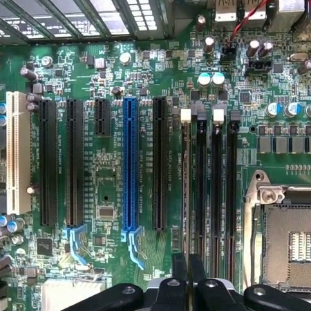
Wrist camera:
- measured depth of the point at 106,3: 152 mm
- distance from camera to the point at 67,253: 202 mm
- viewer distance to the point at 88,36: 193 mm
- range to the bare processor socket at 299,242: 179 mm
- camera depth of the point at 269,308: 83 mm
- measured depth of the point at 279,246: 180 mm
- depth reading for the point at 103,233: 199 mm
- depth at the point at 262,154: 183 mm
